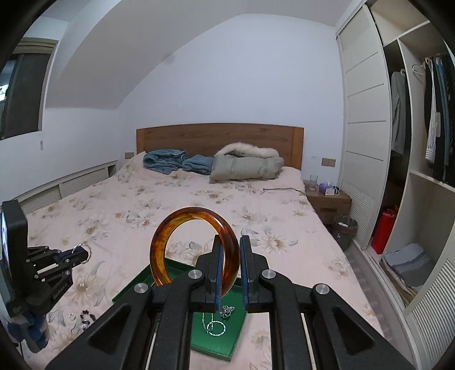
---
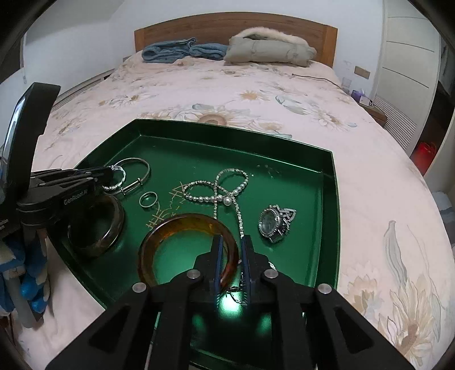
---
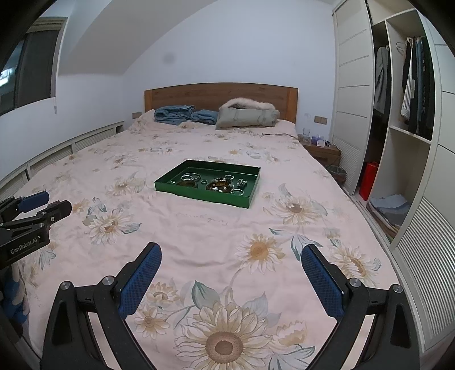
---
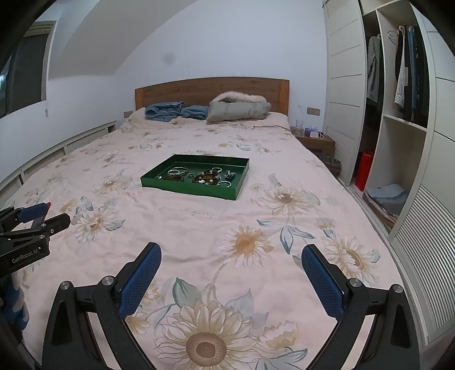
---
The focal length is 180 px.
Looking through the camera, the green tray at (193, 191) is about 45 centimeters away.
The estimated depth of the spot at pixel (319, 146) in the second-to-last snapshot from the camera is 155 centimeters.
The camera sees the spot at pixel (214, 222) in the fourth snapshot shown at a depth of 36 centimeters.
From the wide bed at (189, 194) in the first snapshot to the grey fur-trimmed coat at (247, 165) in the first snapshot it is 47 centimeters.
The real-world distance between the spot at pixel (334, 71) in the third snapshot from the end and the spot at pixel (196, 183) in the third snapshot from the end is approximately 161 centimeters.
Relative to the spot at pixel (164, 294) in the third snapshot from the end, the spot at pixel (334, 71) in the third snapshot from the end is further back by 96 centimeters.
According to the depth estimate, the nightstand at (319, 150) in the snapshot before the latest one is 156 centimeters from the camera.
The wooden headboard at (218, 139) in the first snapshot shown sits 170 centimeters from the camera.
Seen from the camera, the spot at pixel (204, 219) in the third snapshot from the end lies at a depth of 14 centimeters.
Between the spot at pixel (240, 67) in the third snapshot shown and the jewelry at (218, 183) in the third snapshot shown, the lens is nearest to the jewelry at (218, 183) in the third snapshot shown.
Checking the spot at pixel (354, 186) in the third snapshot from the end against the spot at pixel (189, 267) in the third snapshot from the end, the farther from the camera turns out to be the spot at pixel (354, 186) in the third snapshot from the end.
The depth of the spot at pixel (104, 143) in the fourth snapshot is 111 centimeters.
